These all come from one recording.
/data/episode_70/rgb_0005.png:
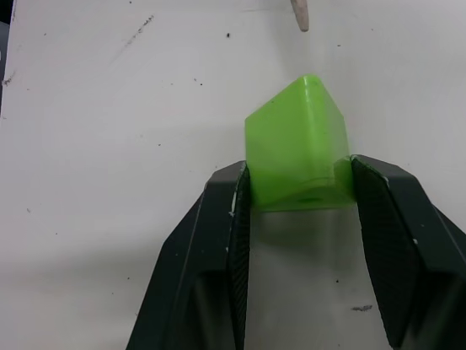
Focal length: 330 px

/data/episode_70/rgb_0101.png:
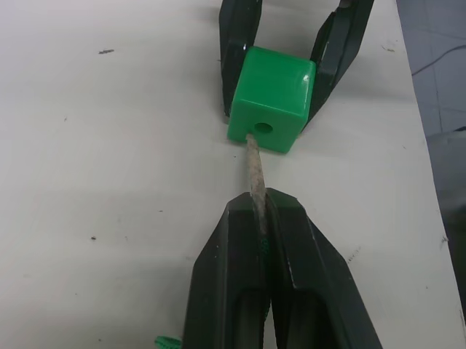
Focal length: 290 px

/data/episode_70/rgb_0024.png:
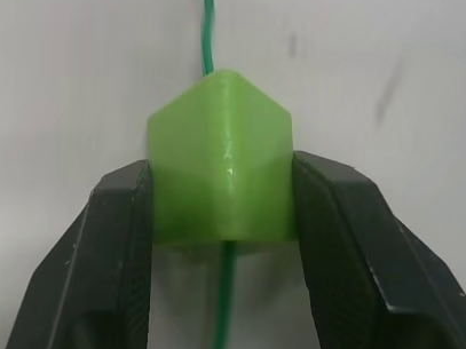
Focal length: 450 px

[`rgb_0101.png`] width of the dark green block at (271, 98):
30 mm
